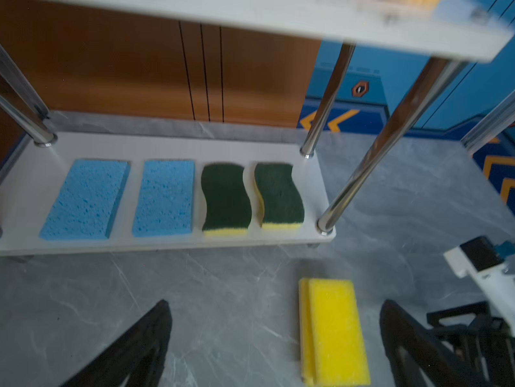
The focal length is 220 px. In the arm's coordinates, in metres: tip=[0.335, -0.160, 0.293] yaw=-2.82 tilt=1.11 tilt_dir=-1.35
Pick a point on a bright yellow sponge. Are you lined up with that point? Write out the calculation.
Bright yellow sponge: at (334, 362)
Going straight down, the gripper lands at: (237, 346)
Gap right in the picture ~ 0.119 m
Gap up in the picture ~ -0.017 m
Picture right, in the arm's axes = (cos(yaw), sin(yaw)) = (cos(-2.82), sin(-2.82)) = (-0.949, -0.316)
Picture up, in the arm's axes = (-sin(yaw), cos(yaw)) = (0.316, -0.949)
Move = gap right * picture right + gap up * picture up = 0.119 * (-0.949, -0.316) + (-0.017) * (0.316, -0.949) = (-0.118, -0.021) m
New position = tip + move = (0.335, -0.160) + (-0.118, -0.021) = (0.217, -0.181) m
Length of the move = sqrt((-0.118)**2 + (-0.021)**2) = 0.120 m
Lined up (within 0.02 m)? 0.120 >= 0.02, so no
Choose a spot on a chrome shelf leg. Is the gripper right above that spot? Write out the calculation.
Chrome shelf leg: at (440, 71)
Going straight down, the gripper lands at: (237, 346)
Gap right in the picture ~ 0.110 m
Gap up in the picture ~ 0.138 m
Picture right, in the arm's axes = (cos(yaw), sin(yaw)) = (cos(-2.82), sin(-2.82)) = (-0.949, -0.316)
Picture up, in the arm's axes = (-sin(yaw), cos(yaw)) = (0.316, -0.949)
Move = gap right * picture right + gap up * picture up = 0.110 * (-0.949, -0.316) + 0.138 * (0.316, -0.949) = (-0.061, -0.166) m
New position = tip + move = (0.335, -0.160) + (-0.061, -0.166) = (0.274, -0.326) m
Length of the move = sqrt((-0.061)**2 + (-0.166)**2) = 0.177 m
Lined up (within 0.02 m)? 0.177 >= 0.02, so no
